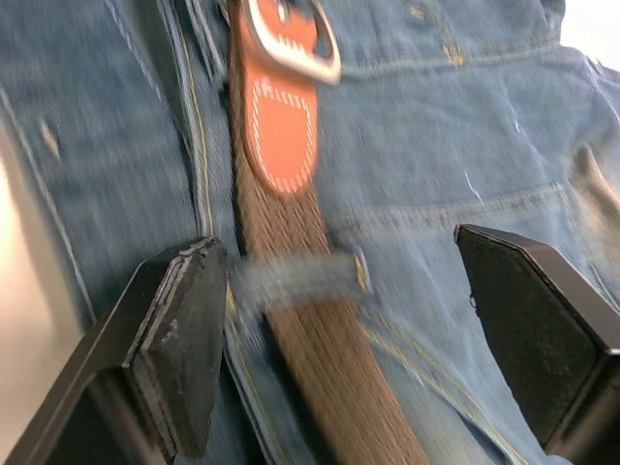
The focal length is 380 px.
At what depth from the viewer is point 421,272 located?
0.475 feet

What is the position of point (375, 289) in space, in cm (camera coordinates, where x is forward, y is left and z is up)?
(13.2, -2.3, -2.1)

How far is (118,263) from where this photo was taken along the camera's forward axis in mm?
93

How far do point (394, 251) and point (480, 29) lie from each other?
176 millimetres

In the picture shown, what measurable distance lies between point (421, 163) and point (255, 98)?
0.087 meters

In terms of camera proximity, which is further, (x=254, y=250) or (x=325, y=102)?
(x=325, y=102)

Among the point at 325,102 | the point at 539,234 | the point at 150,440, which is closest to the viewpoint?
the point at 150,440

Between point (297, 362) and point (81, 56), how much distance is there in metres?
0.099

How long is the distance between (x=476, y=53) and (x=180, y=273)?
0.740 feet

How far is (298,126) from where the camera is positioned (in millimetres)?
125

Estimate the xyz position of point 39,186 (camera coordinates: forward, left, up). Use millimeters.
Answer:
(89, 64, 10)

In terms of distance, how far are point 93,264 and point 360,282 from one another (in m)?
0.080

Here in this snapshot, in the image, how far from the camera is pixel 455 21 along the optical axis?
221 millimetres

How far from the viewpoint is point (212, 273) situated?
0.085m

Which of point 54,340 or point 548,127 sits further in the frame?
point 548,127

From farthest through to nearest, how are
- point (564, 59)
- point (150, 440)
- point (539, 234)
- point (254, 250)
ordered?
point (564, 59) → point (539, 234) → point (254, 250) → point (150, 440)

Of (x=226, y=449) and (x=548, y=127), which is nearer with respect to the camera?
(x=226, y=449)

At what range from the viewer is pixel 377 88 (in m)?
0.163

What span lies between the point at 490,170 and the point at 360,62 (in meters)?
0.095

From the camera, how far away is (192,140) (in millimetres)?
106

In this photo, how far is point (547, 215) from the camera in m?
0.224

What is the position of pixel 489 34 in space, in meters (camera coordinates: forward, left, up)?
(0.237, -0.113, 0.122)

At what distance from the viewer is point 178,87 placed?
10.6 centimetres
